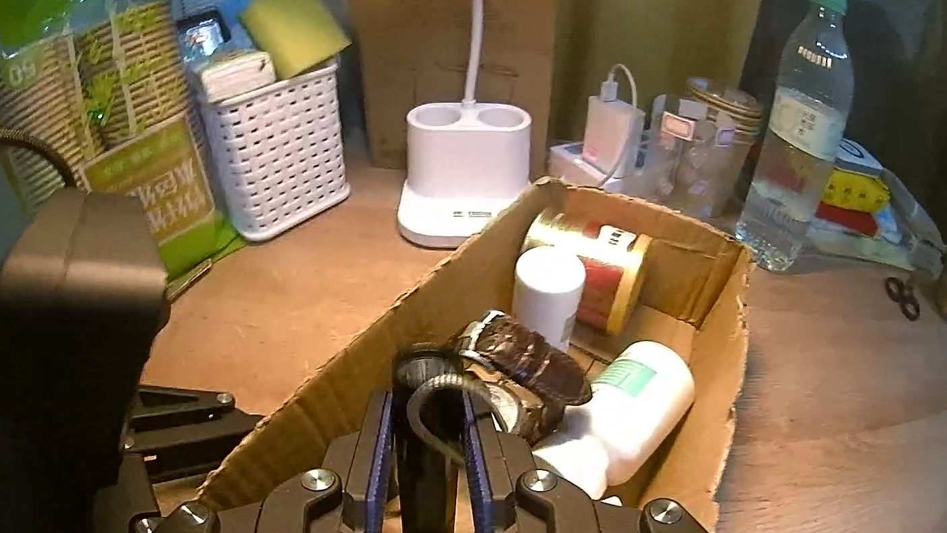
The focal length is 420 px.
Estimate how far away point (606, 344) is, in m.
0.215
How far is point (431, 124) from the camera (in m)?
0.302
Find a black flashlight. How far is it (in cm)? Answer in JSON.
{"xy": [427, 458], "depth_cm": 11.3}
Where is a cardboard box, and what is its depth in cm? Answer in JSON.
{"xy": [726, 391], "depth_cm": 12.2}
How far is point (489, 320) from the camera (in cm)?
15.3
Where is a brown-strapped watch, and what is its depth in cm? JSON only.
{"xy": [530, 367], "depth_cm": 14.0}
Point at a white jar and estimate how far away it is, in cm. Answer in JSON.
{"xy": [547, 289], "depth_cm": 16.7}
